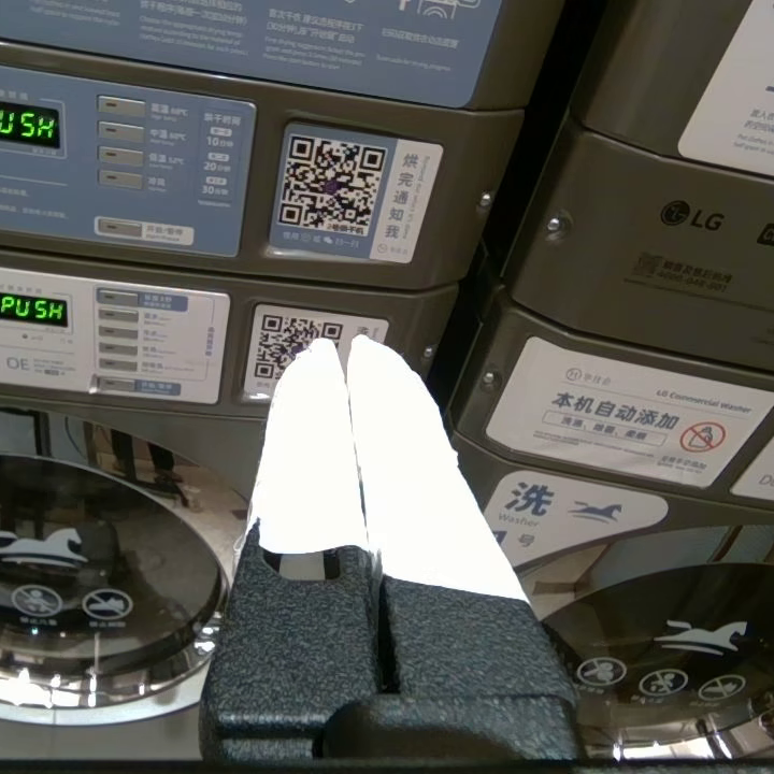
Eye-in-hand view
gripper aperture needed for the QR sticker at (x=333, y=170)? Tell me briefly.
Around 6.2cm across.
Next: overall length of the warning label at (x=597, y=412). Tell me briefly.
That's around 19.7cm.
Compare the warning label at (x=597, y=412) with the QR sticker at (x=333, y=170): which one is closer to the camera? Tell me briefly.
It looks like the QR sticker is nearer.
